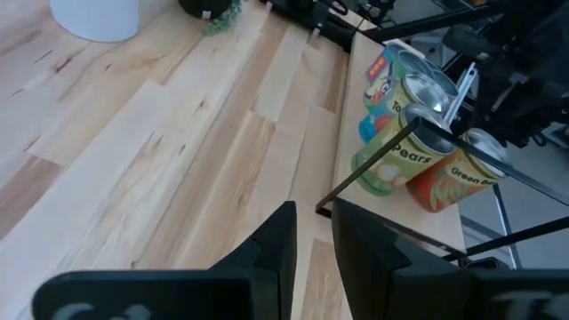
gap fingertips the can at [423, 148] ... 213 millimetres
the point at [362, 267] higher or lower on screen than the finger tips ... lower
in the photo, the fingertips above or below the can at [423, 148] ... below
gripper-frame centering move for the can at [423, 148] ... right 123 millimetres and down 27 millimetres
